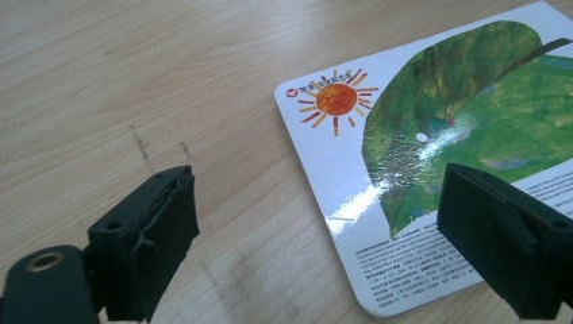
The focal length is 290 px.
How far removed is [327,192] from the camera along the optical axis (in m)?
0.14

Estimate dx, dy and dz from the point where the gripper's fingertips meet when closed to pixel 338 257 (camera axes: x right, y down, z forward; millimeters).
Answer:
(13, 35, 16)

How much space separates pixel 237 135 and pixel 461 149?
0.378 ft

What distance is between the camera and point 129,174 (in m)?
0.16

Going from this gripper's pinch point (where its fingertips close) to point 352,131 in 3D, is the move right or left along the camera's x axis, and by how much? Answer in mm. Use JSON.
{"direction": "right", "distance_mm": 24}

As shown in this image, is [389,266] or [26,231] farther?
[26,231]

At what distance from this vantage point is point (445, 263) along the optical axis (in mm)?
115

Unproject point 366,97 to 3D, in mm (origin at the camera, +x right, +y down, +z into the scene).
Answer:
(43, -35, 159)

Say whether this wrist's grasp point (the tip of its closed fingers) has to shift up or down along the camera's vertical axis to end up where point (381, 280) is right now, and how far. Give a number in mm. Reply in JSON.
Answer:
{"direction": "down", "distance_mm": 39}

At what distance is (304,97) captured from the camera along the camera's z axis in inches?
6.44

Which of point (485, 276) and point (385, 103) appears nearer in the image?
point (485, 276)

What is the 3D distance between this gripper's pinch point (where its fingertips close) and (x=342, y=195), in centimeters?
2.6

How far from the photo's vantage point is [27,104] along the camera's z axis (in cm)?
19.6

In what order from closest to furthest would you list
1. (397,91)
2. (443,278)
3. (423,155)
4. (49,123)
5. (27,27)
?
(443,278), (423,155), (397,91), (49,123), (27,27)

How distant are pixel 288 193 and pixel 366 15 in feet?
0.50

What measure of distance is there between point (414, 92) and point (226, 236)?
0.403ft

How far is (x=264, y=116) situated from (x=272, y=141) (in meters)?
0.02

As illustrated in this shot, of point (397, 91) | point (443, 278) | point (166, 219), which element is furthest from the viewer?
point (397, 91)

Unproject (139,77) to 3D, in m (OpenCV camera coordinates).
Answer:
(-0.101, -0.058, 0.200)

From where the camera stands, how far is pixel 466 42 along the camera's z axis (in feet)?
0.56

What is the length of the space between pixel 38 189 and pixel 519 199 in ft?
0.70

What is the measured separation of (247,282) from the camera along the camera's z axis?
127 millimetres

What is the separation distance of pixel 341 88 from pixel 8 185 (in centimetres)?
19.4

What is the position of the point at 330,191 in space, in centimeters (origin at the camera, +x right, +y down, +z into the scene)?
(2.0, 1.3, 13.5)

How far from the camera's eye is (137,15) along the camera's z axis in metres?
0.24

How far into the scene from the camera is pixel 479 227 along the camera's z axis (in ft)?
0.26

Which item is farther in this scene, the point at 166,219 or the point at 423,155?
the point at 423,155
